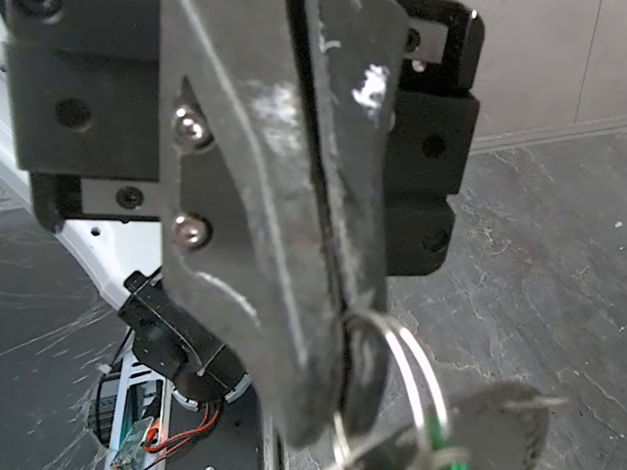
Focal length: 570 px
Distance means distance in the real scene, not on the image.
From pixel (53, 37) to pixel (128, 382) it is 47 cm.
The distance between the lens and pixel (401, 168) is 15 cm.
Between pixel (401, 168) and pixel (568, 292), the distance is 46 cm.
